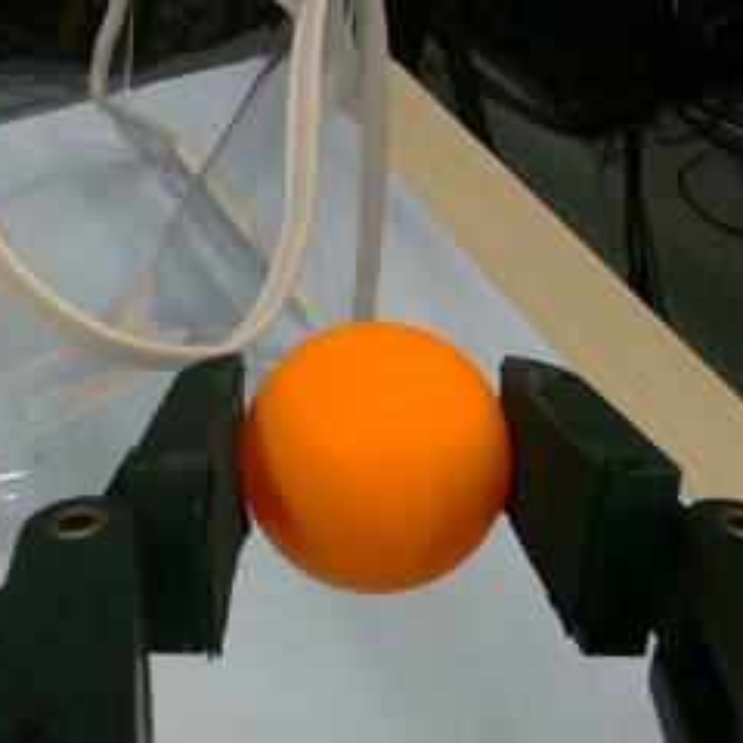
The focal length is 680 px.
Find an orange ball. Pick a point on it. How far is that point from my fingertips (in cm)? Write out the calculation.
Where the fingertips would meet: pixel (371, 409), depth ≈ 11.2 cm
Orange ball: pixel (376, 438), depth ≈ 8.2 cm
Ahead = object depth - fingertip depth = 8.2 - 11.2 = -3.0 cm
Right of the fingertips ≈ -0.2 cm
Down from the fingertips ≈ 0.2 cm
Straight-line distance = sqrt(ahead^2 + right^2 + down^2) = sqrt((-3.0)^2 + (-0.2)^2 + 0.2^2) = 3.0 cm
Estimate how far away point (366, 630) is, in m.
0.285
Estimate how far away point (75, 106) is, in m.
0.431
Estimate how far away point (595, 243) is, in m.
1.349
